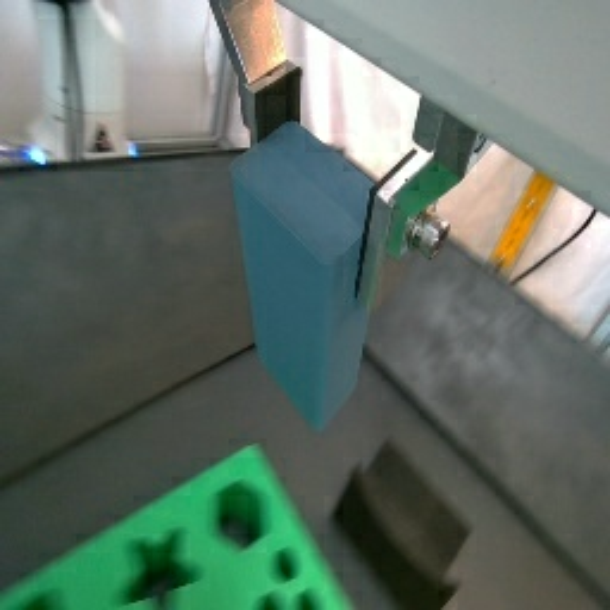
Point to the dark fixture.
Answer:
(401, 527)

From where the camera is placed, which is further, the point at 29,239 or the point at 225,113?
the point at 225,113

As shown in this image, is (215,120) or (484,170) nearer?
(484,170)

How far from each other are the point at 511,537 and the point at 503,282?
280 millimetres

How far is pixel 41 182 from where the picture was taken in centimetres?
37.1

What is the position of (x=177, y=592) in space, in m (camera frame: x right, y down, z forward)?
(-0.092, 0.163, 0.283)

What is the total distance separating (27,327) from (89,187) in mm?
126

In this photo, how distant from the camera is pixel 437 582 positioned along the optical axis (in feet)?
1.105

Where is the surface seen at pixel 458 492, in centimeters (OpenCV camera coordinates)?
(21.5, 18.5, 49.5)

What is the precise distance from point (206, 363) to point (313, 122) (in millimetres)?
555

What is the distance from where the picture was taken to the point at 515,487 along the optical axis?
50.6 centimetres

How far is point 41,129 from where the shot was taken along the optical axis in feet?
1.790

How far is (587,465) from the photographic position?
1.612ft

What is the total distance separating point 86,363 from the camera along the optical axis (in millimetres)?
390

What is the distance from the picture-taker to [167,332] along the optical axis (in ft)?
1.493

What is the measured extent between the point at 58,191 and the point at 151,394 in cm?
19.0

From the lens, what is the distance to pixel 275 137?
0.438 feet

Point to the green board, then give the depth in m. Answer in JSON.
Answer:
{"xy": [179, 561], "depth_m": 0.300}

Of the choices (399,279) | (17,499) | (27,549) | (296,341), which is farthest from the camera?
(399,279)
